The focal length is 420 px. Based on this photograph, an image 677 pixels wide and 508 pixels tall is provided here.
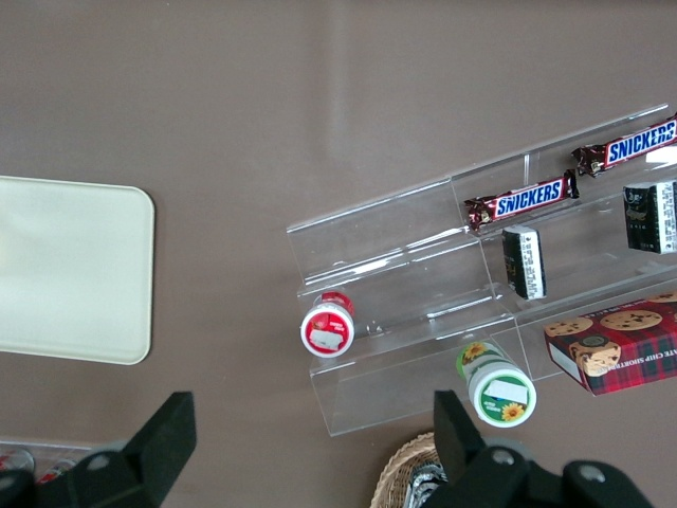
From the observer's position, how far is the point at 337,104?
1.846ft

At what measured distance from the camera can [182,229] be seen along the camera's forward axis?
1.955 feet

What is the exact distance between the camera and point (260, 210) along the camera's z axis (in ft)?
1.922

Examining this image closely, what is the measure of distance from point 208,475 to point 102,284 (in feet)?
1.082

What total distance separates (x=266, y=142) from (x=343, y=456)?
1.538 ft

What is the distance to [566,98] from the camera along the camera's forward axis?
549mm

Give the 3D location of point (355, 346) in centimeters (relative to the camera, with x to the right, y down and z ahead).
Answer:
(1.5, 13.2, 58.0)

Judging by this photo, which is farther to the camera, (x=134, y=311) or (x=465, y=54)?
(x=134, y=311)

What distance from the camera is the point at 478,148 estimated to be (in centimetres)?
56.2

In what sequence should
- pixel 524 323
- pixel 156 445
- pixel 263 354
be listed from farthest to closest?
pixel 263 354 → pixel 524 323 → pixel 156 445

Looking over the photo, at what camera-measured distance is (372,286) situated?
58.7 cm

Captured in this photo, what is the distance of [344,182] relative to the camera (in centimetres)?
57.4

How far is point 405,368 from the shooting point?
0.530m

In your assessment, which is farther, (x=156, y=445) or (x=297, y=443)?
(x=297, y=443)

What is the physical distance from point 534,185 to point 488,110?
0.443ft

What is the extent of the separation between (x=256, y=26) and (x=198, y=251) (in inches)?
12.31

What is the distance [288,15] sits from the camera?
0.552 meters

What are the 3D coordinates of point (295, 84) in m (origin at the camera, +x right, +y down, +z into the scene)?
(-0.066, -0.224, 0.563)

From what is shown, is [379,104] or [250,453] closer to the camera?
[379,104]

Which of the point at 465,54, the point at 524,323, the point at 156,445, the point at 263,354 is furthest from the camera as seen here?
the point at 263,354

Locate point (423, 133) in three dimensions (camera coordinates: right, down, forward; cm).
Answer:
(10.5, -15.7, 56.3)

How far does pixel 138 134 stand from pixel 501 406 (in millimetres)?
560

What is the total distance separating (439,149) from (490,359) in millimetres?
299
